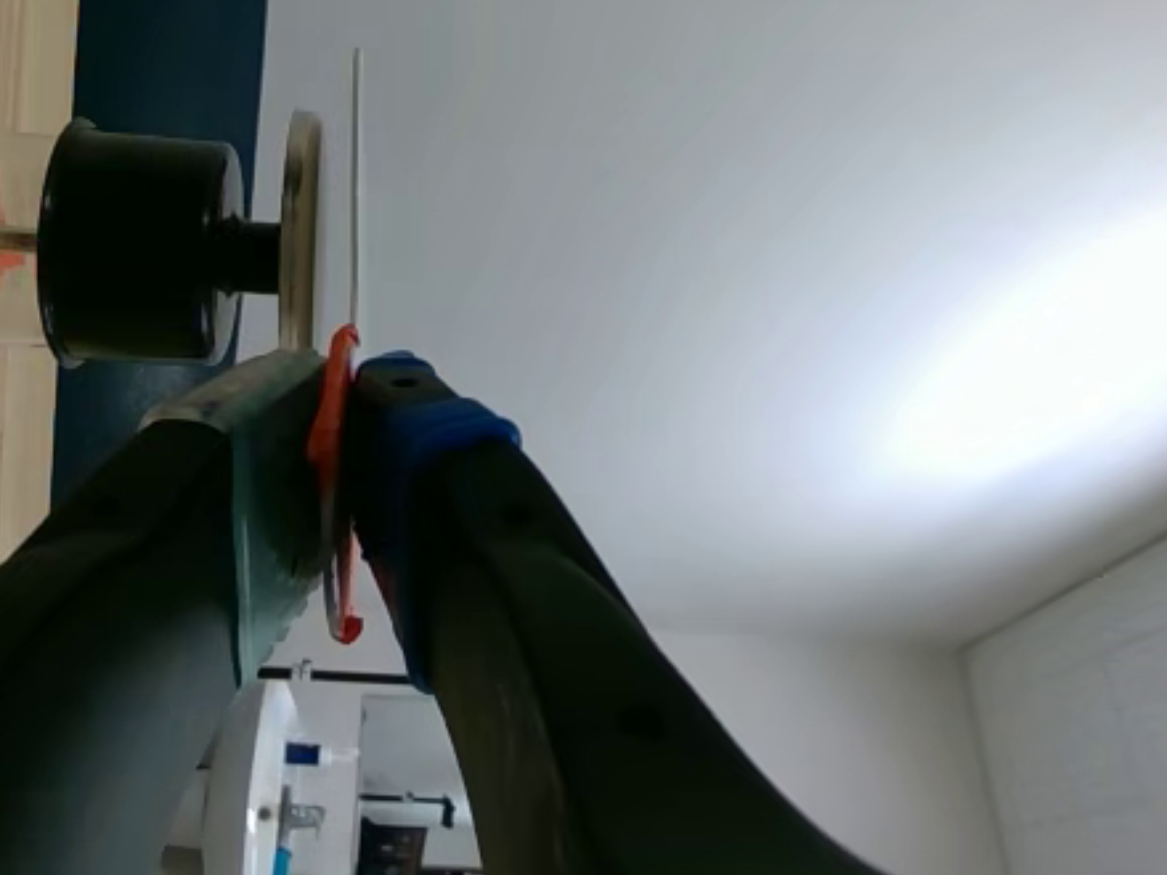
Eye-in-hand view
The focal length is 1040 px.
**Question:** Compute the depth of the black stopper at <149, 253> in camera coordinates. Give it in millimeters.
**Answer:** 154 millimeters

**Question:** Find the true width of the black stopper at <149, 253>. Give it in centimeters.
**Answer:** 3.6 centimeters

